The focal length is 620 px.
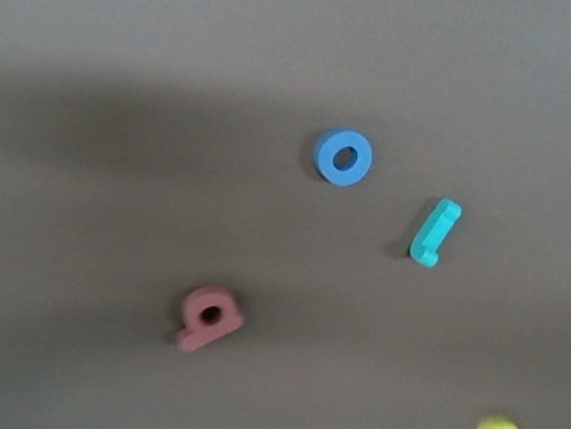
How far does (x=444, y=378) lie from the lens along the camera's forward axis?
34.4 cm

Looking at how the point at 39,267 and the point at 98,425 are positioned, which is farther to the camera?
the point at 98,425

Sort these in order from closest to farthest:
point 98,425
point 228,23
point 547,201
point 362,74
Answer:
point 228,23 < point 362,74 < point 98,425 < point 547,201

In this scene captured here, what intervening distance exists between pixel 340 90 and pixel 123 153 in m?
0.097

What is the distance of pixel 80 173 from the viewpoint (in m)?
0.257

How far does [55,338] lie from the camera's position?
0.279 m

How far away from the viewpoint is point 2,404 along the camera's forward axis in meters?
0.283

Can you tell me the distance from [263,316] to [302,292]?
0.073ft

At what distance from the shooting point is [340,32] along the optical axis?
26.6cm

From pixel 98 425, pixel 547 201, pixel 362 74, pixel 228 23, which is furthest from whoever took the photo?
pixel 547 201

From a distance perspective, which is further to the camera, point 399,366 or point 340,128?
point 399,366

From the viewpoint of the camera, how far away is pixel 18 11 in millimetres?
232

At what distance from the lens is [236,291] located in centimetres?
29.5

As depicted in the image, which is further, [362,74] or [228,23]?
[362,74]

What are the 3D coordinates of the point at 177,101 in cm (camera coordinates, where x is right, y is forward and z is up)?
(-4.5, 25.8, 4.7)

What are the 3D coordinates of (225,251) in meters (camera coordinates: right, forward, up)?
(-0.028, 0.286, -0.017)

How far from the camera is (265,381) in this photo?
0.316m

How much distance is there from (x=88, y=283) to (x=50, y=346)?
38 mm

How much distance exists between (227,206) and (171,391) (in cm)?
10.1

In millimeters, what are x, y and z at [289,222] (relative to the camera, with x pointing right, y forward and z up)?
(1, 289, -4)

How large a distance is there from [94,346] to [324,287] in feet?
0.377

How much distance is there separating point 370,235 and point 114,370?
0.463ft

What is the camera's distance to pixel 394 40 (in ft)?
0.898
